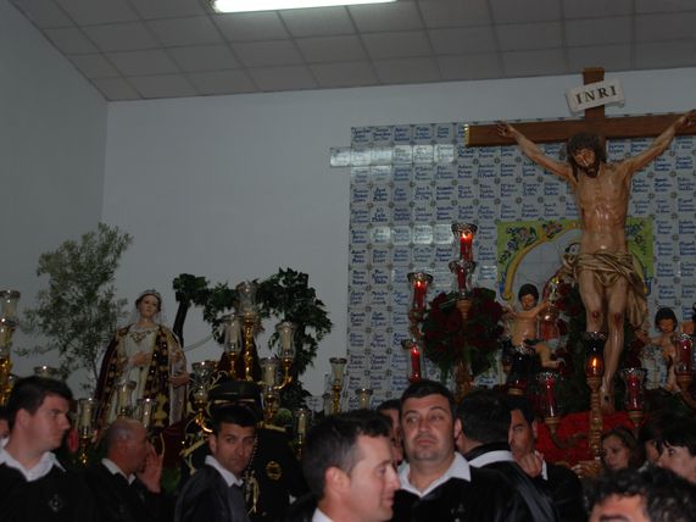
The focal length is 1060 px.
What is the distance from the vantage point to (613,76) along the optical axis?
12.4 metres

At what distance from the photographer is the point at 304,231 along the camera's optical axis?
496 inches

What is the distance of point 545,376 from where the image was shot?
6.97m

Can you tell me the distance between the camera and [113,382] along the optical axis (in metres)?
9.92

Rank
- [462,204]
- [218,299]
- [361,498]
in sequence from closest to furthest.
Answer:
[361,498]
[218,299]
[462,204]

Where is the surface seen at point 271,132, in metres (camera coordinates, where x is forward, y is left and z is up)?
(12.99, 0.94, 1.57)

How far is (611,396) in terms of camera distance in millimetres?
8580

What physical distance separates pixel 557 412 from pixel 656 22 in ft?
19.6

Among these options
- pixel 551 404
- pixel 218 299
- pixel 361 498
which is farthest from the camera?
pixel 218 299

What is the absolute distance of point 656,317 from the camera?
34.2ft

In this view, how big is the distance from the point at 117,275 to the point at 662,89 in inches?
267

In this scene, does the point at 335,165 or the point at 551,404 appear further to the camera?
the point at 335,165

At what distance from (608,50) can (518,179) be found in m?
1.76

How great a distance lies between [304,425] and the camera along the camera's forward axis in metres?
6.64

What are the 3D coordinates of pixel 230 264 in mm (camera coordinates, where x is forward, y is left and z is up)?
(12645, 1393, -36)

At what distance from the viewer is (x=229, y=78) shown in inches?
510

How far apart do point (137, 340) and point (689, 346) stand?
16.9ft

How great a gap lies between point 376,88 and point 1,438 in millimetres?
8767

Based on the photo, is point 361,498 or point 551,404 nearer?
point 361,498

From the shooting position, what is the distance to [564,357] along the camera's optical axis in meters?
8.94

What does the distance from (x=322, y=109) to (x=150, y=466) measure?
761 cm

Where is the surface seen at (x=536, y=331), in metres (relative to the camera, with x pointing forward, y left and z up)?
(9.93, -1.77, -0.66)

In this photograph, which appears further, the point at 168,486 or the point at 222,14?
the point at 222,14
